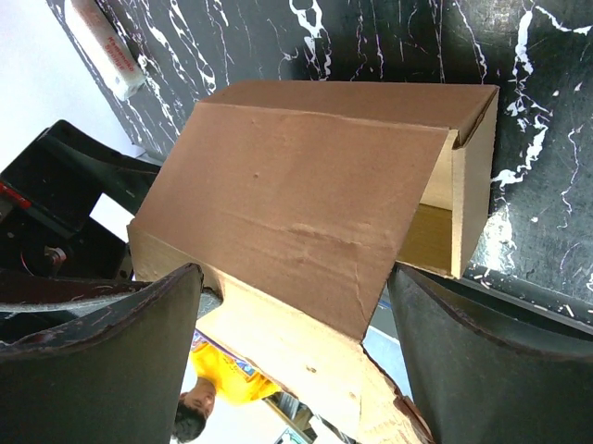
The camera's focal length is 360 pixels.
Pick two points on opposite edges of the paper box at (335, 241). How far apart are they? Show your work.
Physical span ≈ 19.3 cm
Endpoints: (149, 194), (460, 273)
Span in the image = sqrt((460 - 149)^2 + (273 - 194)^2) = 321 px
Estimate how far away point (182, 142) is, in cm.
23.0
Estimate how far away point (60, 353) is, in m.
0.061
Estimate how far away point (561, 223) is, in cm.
19.6
